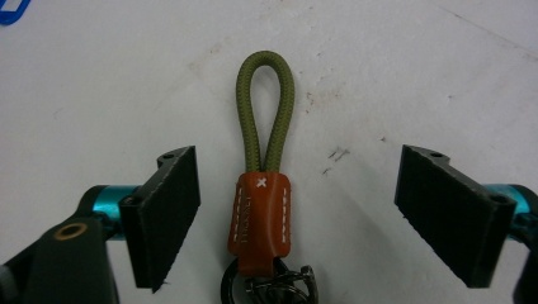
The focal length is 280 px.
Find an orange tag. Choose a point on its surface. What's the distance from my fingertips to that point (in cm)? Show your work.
Where the fingertips would meet: pixel (290, 167), depth: about 11.2 cm
Orange tag: pixel (258, 237), depth: about 10.4 cm
Forward = object depth - fingertip depth = 10.4 - 11.2 = -0.8 cm
Right of the fingertips: about -1.3 cm
Down from the fingertips: about 2.6 cm
Distance = sqrt(forward^2 + right^2 + down^2) = sqrt((-0.8)^2 + (-1.3)^2 + 2.6^2) = 3.0 cm
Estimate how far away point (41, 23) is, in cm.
20.6
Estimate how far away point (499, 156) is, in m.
0.11
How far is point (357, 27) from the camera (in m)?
0.15
